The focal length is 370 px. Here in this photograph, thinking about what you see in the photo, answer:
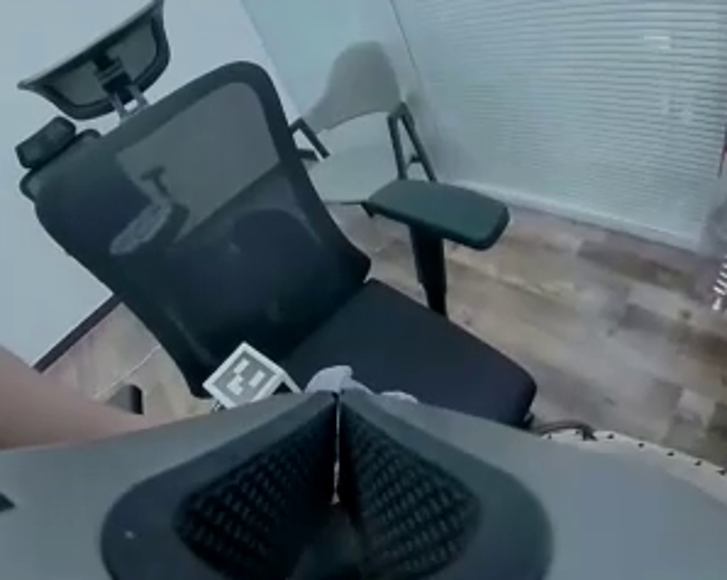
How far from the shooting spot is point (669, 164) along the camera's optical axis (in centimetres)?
89.2

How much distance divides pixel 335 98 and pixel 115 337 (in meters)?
1.829

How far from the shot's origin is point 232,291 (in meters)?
0.739

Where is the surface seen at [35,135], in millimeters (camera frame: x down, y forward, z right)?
(-723, 1384, -1698)

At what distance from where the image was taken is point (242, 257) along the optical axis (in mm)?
730

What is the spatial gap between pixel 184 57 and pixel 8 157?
1155mm

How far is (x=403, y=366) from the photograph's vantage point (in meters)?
0.696

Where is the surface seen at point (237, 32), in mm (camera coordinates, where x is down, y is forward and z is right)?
(-1495, 1761, -744)

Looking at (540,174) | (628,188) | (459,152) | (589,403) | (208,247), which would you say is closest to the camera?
(208,247)

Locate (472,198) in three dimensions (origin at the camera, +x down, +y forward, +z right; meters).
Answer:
(-0.122, 0.485, 0.150)

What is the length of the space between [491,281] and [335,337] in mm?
717

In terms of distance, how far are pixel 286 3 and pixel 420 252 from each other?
1630 mm

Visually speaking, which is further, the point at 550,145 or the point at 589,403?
the point at 550,145

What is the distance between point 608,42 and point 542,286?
780mm

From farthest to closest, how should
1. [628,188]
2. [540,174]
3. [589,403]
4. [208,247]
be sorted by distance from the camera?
[540,174] > [628,188] > [589,403] > [208,247]

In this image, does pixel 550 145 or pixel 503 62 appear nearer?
pixel 503 62

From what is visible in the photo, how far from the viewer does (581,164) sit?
1.128 meters

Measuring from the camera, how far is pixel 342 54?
1254mm

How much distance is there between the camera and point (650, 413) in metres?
0.833

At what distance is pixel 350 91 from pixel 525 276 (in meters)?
0.946

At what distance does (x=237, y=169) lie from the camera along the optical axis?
0.681 metres

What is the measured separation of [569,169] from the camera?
1.178 m

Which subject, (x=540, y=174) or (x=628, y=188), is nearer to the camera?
(x=628, y=188)
